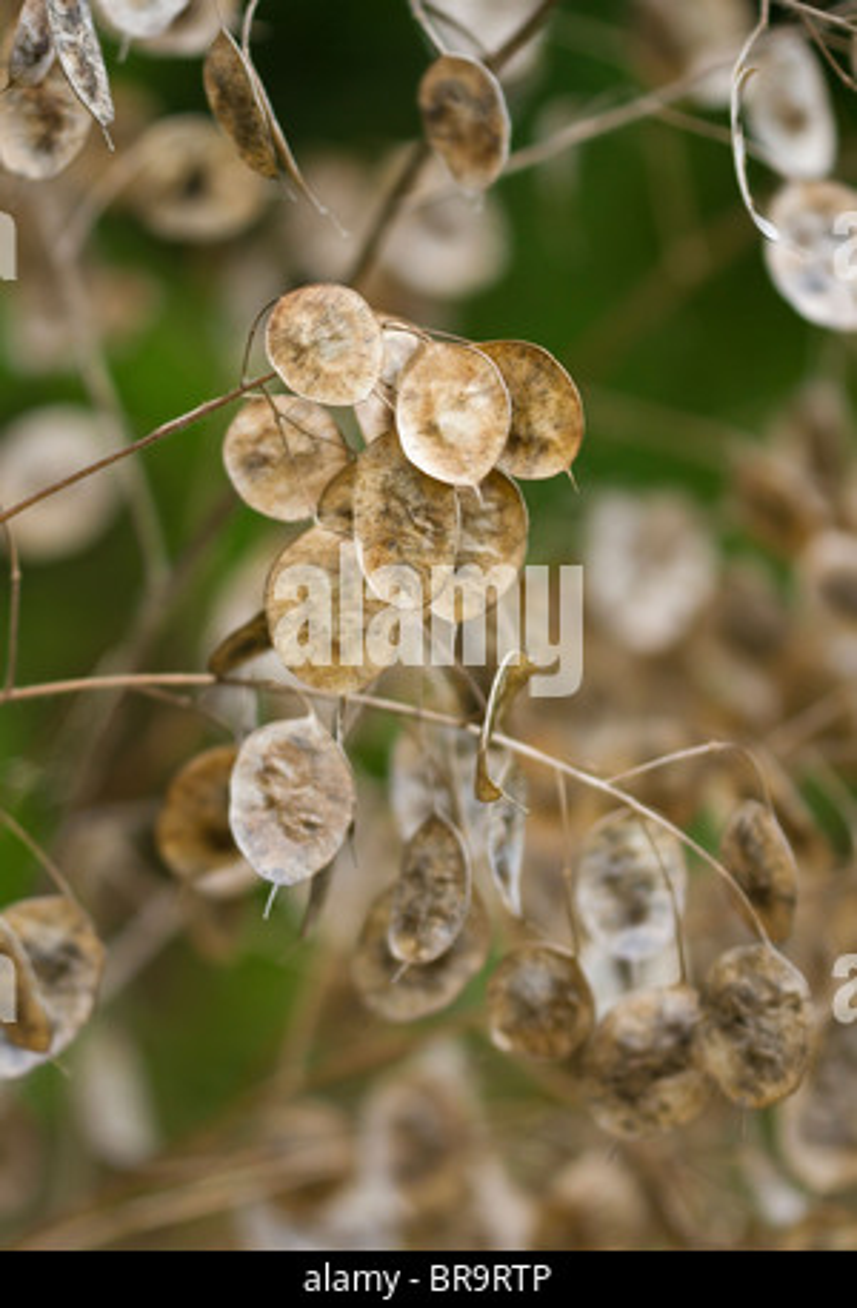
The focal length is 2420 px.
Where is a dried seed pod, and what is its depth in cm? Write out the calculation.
Position in the image: (404, 526)
Edges: (384, 438), (421, 606)
Size in the image = sqrt((421 - 384)**2 + (606 - 438)**2) = 172 px
Real size ~ 3.8 cm
Depth = focal length * real size / size in the image = 2420 * 3.8 / 172 = 53.5 cm
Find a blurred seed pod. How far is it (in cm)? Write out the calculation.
Position in the image: (289, 801)
Edges: (287, 883), (298, 718)
Size in the image = sqrt((298 - 287)**2 + (883 - 718)**2) = 165 px
Real size ~ 3.9 cm
Depth = focal length * real size / size in the image = 2420 * 3.9 / 165 = 57.2 cm
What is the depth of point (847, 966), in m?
0.73
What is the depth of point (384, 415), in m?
0.56
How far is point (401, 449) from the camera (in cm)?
54.3
